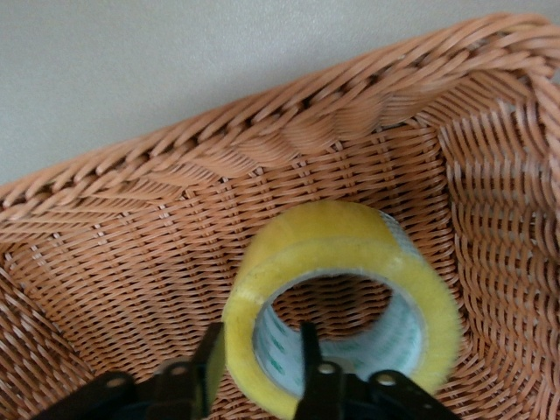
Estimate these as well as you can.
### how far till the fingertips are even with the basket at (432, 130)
Something like 1.5 cm.

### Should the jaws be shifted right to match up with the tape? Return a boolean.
true

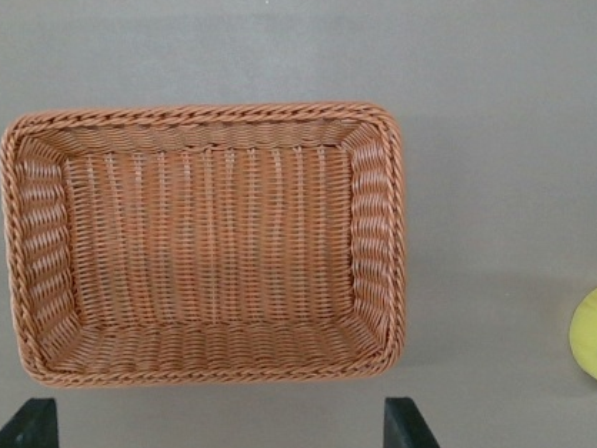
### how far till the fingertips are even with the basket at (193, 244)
Something like 37.0 cm.

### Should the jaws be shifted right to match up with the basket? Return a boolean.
false

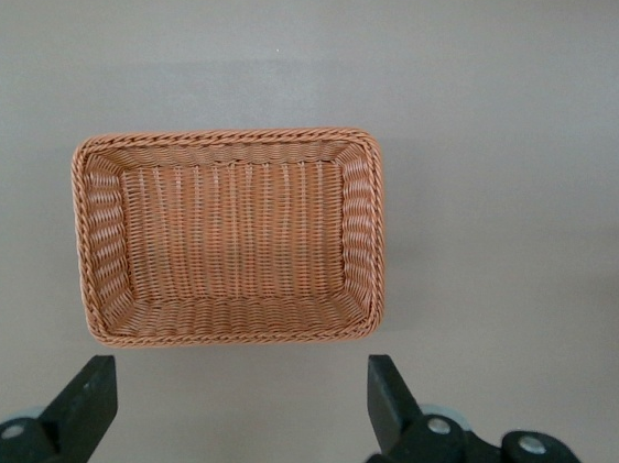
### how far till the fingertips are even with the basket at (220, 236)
Something like 37.0 cm.

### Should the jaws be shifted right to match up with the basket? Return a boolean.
false

